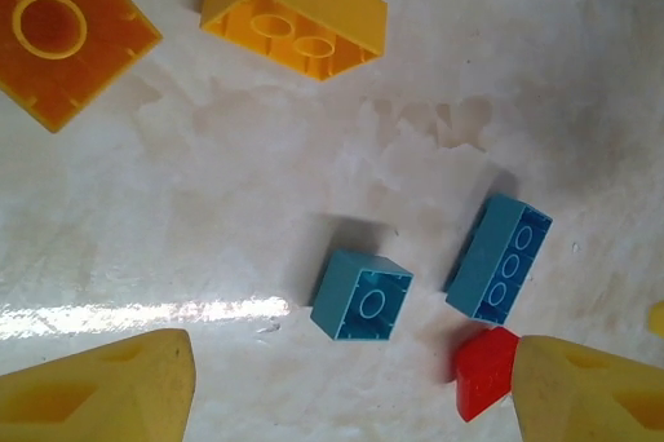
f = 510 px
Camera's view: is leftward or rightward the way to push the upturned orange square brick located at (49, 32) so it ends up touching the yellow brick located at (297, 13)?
rightward
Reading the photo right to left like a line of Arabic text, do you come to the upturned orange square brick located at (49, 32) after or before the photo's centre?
after
